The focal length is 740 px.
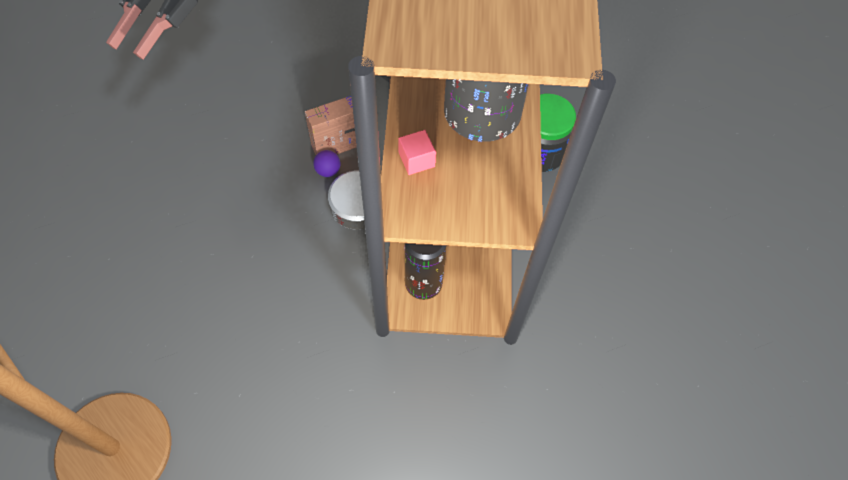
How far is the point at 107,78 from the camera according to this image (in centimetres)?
120.4

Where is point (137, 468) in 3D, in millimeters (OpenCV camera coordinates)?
(-351, 280, 907)

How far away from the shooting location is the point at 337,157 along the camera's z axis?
1.105 meters

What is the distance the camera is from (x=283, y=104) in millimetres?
1187

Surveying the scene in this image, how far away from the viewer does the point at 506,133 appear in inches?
32.28

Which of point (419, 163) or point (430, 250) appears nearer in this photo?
point (419, 163)

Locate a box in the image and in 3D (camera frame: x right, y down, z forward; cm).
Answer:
(332,126), at (-13.3, -16.6, 108.0)

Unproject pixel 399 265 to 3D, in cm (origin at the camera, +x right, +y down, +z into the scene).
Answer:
(-3.5, 3.6, 104.9)

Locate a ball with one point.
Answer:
(326, 163)

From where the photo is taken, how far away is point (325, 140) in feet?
3.613

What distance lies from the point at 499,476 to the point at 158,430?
16.98 inches

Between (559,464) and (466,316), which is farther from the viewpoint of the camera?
(466,316)

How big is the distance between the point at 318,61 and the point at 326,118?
0.205 m

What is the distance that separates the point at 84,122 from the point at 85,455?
52.8 centimetres

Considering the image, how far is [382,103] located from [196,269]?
0.393 m

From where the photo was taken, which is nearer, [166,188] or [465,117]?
[465,117]

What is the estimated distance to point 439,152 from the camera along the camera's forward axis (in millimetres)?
821

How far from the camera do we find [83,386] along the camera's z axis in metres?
0.967

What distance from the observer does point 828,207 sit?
1118 millimetres
